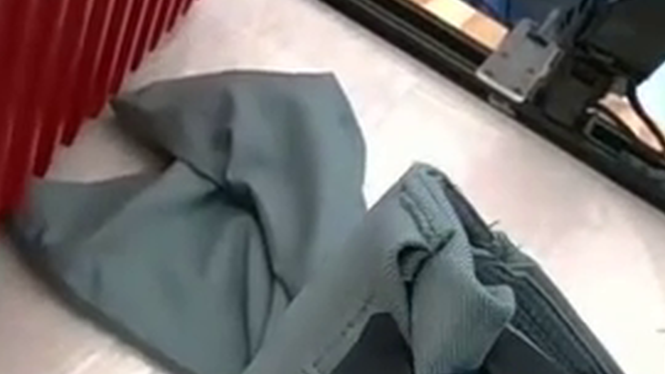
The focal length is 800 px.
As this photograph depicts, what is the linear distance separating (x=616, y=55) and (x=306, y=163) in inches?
12.24

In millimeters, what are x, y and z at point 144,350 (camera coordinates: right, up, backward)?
(-96, -84, -410)

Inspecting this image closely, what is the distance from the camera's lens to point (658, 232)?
68.7cm

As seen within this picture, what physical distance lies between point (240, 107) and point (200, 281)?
0.405 ft

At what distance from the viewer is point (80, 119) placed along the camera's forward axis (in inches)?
18.41

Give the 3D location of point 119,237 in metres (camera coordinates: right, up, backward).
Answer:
(-0.119, -0.029, -0.454)

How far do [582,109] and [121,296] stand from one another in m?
0.467

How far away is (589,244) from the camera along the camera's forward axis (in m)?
0.633

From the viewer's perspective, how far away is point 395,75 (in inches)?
28.74

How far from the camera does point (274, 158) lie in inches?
20.16

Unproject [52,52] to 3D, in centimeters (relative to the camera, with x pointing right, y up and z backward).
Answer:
(-12.3, 5.9, -35.9)

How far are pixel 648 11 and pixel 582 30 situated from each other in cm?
6.2

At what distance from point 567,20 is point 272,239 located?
0.375 metres

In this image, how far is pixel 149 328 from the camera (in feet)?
1.372

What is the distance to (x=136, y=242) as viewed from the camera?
45.8cm

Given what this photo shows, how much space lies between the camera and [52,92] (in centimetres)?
39.7

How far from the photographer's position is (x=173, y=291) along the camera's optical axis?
0.442 metres

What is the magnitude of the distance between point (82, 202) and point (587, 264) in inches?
14.81
